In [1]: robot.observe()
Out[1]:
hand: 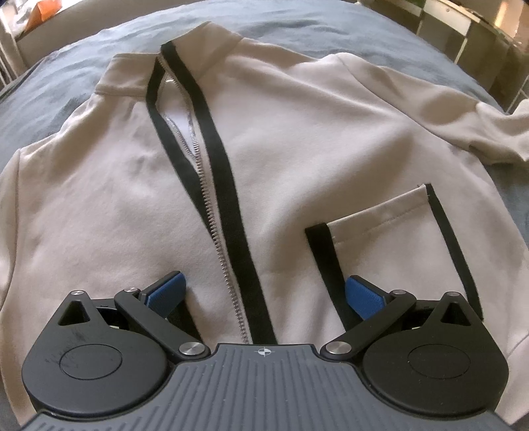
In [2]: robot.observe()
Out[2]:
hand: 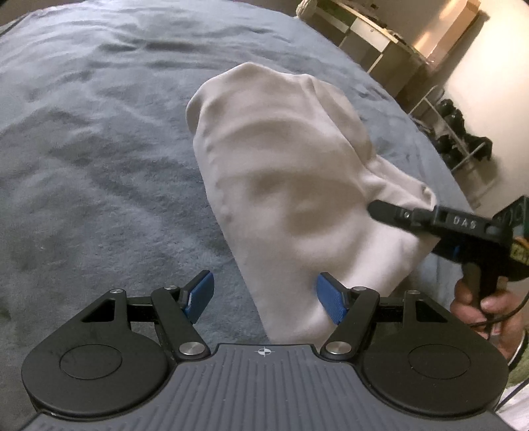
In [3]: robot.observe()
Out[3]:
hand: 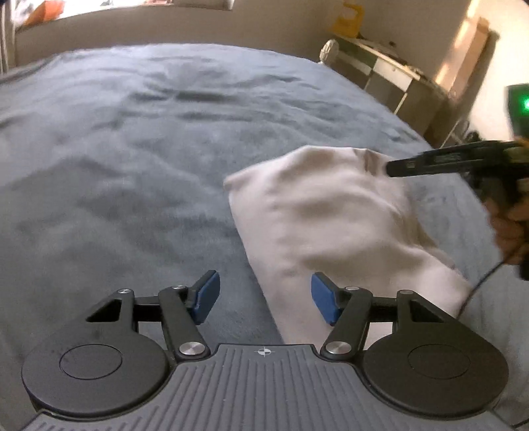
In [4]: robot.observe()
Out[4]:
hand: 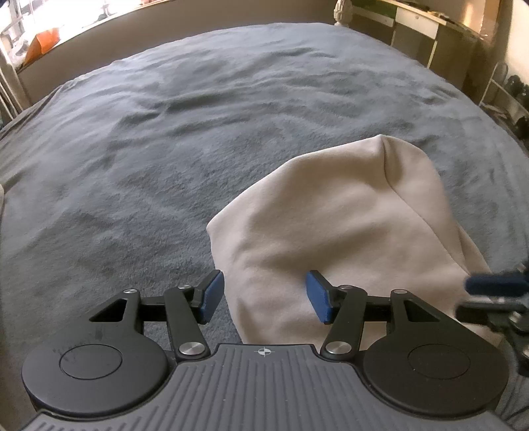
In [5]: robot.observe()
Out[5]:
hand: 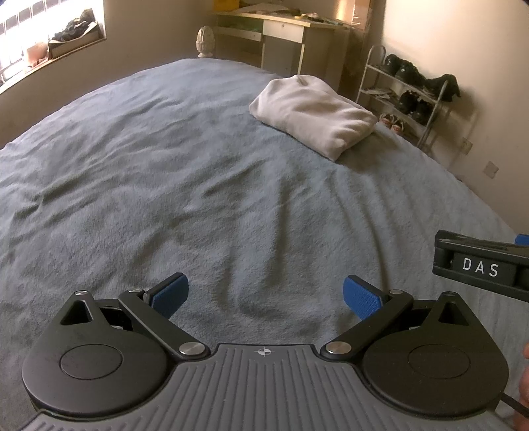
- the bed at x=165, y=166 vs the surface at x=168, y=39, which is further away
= surface at x=168, y=39
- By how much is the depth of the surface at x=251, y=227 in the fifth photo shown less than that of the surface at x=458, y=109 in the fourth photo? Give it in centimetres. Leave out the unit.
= 6.4
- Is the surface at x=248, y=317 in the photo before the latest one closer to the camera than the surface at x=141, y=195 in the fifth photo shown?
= yes
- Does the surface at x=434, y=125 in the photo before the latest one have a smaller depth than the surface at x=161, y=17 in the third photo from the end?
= yes
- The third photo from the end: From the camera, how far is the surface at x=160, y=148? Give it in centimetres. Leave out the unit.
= 28.3
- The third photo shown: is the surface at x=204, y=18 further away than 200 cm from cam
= no
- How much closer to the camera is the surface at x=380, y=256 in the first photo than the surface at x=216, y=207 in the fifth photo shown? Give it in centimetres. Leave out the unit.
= 21.1
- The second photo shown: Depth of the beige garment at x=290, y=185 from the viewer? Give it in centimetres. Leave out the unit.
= 17.3
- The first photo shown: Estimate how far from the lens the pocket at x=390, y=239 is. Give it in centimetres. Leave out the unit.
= 15.6
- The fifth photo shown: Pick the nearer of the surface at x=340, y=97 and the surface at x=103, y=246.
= surface at x=103, y=246
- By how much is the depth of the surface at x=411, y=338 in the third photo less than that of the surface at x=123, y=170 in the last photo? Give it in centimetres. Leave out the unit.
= 33.9
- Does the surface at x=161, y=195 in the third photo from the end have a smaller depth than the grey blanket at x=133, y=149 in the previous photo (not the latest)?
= yes
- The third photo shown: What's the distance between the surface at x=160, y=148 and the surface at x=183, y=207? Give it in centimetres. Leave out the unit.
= 10.5
